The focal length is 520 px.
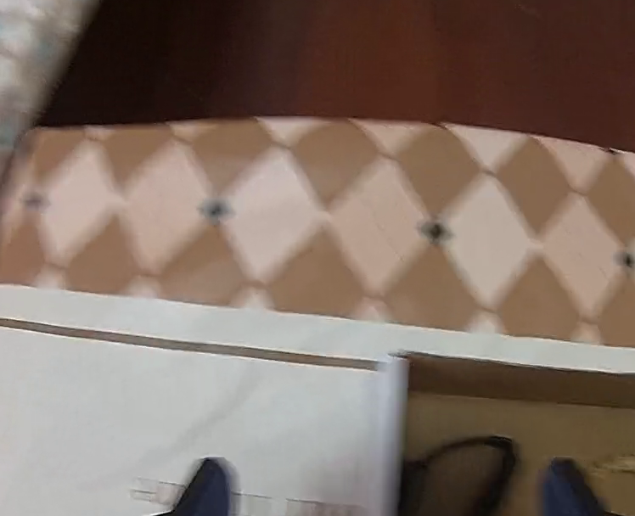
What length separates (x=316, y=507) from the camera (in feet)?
0.746

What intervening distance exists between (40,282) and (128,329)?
0.220ft

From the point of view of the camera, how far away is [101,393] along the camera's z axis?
9.78 inches

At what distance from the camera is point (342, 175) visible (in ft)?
0.957

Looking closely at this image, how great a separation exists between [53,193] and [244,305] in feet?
0.478

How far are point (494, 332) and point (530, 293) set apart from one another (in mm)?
32

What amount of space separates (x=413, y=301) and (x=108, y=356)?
0.163m

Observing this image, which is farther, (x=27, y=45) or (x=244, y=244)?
(x=27, y=45)

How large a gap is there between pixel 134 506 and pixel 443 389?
16.4cm

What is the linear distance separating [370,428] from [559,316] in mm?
120

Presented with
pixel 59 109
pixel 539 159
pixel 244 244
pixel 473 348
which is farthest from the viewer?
pixel 59 109

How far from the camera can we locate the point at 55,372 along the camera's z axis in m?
0.252

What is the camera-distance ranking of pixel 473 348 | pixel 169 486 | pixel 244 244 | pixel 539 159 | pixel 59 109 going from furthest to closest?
1. pixel 59 109
2. pixel 539 159
3. pixel 244 244
4. pixel 473 348
5. pixel 169 486

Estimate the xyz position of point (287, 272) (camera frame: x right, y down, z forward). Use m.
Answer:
(-0.016, 0.008, 0.271)

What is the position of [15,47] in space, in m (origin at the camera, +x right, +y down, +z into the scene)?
(-0.257, -0.183, 0.361)

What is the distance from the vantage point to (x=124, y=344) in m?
0.258

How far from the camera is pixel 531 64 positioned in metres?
0.919

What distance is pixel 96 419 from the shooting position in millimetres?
243

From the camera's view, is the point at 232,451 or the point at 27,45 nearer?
the point at 232,451

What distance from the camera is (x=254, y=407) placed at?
24.6 cm

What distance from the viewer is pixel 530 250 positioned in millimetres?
276

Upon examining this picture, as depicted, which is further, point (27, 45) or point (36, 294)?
point (27, 45)

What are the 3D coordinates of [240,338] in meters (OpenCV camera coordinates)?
(-0.039, 0.040, 0.258)
